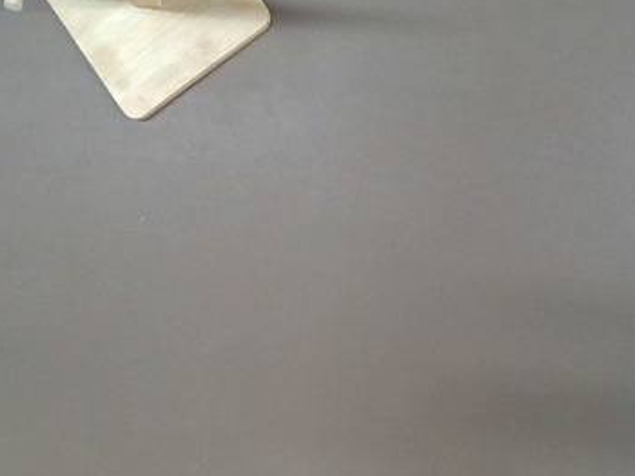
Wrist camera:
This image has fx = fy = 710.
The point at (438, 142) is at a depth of 63.4 cm.
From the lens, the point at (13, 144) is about 68.4 cm away.
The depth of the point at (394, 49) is 63.4 cm.
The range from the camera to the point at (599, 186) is 61.9 cm.
